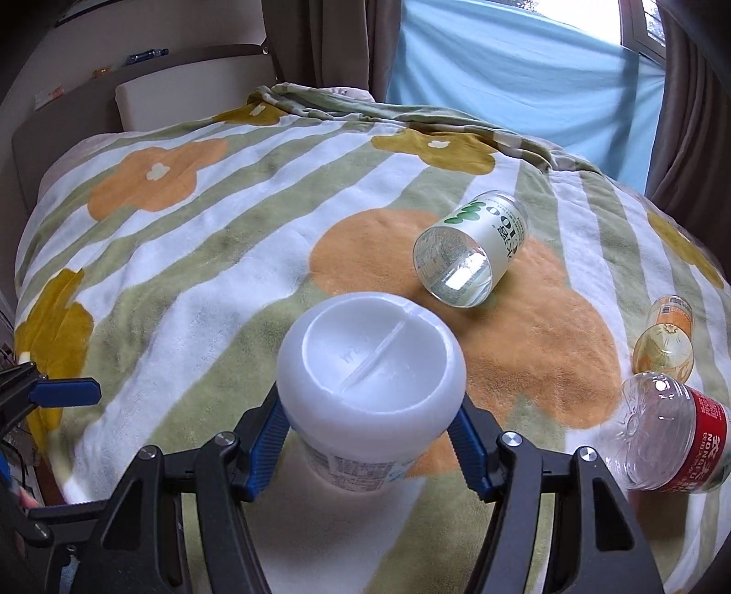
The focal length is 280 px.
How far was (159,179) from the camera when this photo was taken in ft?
1.132

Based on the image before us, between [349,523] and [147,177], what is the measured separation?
56.5cm

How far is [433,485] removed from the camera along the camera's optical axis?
4.30 inches

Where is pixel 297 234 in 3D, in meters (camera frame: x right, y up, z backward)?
(-0.066, 0.073, -0.256)

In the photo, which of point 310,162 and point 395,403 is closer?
point 395,403

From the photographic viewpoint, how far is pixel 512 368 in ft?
0.502

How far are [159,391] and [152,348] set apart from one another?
0.126ft

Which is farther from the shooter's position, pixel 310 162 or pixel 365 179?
pixel 310 162

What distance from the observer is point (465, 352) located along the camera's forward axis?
0.538 ft

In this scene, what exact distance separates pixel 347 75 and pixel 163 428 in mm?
1085

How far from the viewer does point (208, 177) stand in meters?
0.370

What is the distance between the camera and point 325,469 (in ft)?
0.304

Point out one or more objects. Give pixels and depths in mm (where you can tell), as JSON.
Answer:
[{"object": "white plastic cup", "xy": [370, 365], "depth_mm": 83}, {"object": "flower-and-stripe blanket", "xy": [192, 273], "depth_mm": 214}, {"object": "red-labelled clear bottle", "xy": [672, 433]}, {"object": "small amber cup", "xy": [667, 338]}]

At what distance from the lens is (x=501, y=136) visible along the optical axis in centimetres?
44.8

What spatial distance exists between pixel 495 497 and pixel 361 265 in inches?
7.58

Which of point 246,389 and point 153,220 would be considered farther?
point 153,220

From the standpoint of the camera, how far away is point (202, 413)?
131 millimetres

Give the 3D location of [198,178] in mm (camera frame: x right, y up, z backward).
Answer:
(-280, 219, -365)
